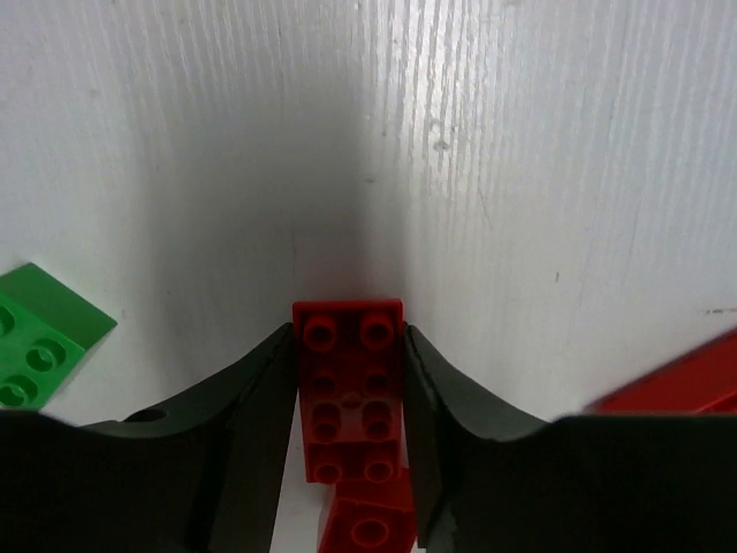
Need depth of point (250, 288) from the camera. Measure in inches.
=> Around 5.7 inches
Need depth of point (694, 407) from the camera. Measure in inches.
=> Around 5.6 inches
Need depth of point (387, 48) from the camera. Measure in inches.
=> Around 4.8 inches
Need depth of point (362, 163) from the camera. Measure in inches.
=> Around 5.2 inches
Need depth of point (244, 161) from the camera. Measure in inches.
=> Around 5.1 inches
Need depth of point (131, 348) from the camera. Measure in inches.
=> Around 5.9 inches
